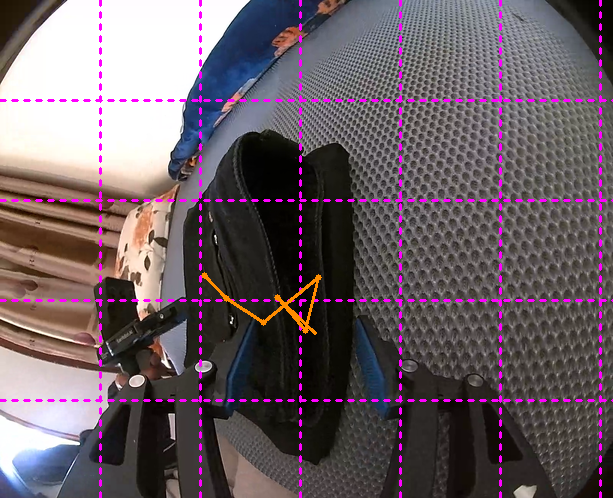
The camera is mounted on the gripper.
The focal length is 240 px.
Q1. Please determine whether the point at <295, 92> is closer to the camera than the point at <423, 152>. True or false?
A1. false

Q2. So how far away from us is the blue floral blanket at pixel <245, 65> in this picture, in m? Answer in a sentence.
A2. From the lens, the blue floral blanket at pixel <245, 65> is about 0.304 metres away.

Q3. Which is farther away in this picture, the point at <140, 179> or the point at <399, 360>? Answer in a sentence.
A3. Comparing the point at <140, 179> with the point at <399, 360>, the object at greater depth is the point at <140, 179>.

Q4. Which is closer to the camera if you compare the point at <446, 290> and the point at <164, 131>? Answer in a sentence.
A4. Comparing the point at <446, 290> with the point at <164, 131>, the nearer to the camera is the point at <446, 290>.

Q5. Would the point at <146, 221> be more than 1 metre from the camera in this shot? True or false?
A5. false

